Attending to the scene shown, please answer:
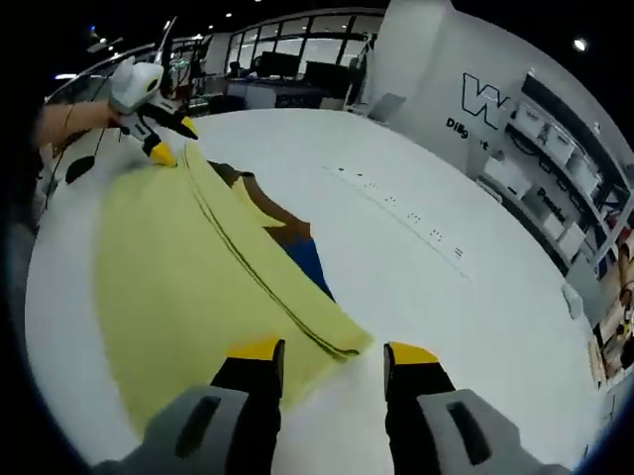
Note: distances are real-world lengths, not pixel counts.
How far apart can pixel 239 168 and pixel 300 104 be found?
2.037m

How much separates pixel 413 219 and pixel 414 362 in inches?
9.46

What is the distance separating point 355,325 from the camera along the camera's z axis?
144mm

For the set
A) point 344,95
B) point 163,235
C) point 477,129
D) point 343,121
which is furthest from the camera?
point 344,95

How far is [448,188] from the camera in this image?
17.39 inches

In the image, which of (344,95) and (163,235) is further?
(344,95)

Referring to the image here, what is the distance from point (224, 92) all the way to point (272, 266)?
2932 millimetres

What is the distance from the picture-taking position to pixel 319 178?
29.3cm

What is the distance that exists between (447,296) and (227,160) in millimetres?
351

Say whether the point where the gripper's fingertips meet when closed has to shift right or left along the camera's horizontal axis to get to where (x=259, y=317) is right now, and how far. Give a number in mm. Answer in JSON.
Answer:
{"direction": "left", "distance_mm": 58}

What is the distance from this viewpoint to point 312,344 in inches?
5.08

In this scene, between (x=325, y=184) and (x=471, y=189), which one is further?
(x=471, y=189)

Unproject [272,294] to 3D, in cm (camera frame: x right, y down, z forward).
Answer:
(-4.0, 3.4, 14.7)

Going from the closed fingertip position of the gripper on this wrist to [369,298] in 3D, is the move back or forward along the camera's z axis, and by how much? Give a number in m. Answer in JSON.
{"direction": "forward", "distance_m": 0.045}

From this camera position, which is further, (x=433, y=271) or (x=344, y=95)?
(x=344, y=95)

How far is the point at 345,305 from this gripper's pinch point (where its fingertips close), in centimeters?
3.6

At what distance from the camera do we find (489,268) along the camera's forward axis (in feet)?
0.851

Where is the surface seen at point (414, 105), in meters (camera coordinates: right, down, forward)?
(0.962, -1.592, 1.782)

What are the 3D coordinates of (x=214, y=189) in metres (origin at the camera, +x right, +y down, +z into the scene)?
(-0.132, -0.068, 0.210)

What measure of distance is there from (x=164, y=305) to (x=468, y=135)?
8.383ft

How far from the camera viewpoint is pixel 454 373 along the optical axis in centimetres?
13.6

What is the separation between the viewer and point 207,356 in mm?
104

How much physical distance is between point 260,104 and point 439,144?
6.457 feet

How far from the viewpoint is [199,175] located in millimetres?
222

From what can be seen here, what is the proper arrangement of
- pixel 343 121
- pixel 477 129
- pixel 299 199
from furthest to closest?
pixel 477 129, pixel 343 121, pixel 299 199

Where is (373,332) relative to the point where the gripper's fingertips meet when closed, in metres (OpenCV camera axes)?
(0.025, 0.010, 0.024)

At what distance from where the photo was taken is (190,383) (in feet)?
0.288
